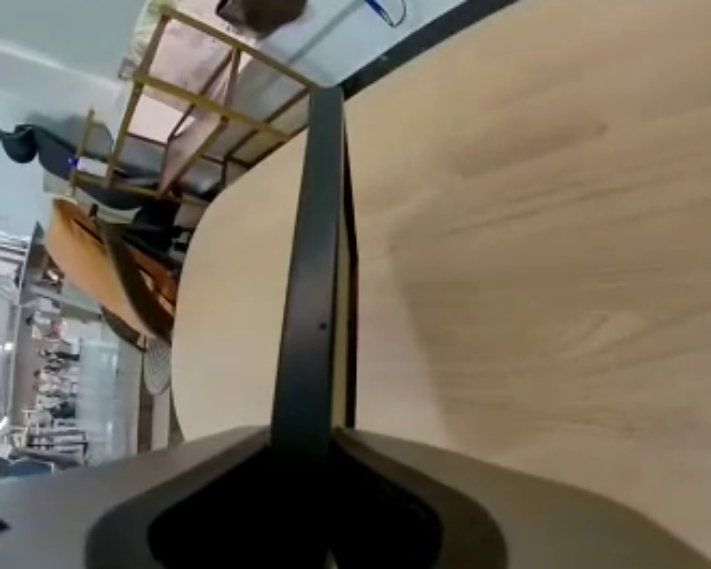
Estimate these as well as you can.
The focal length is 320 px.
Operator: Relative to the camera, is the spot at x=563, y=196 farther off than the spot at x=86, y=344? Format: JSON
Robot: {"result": false}
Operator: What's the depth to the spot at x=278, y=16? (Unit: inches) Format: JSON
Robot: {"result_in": 27.0}
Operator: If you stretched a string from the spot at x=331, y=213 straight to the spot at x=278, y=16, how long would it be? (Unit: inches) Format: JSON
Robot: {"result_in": 35.7}
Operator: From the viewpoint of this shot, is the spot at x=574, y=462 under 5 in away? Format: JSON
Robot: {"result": false}
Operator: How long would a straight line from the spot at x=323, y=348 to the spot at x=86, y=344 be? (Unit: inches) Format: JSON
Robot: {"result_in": 163.3}
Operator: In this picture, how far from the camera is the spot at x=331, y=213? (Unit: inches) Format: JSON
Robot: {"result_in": 4.6}
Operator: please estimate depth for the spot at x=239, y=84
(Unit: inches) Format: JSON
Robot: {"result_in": 36.5}
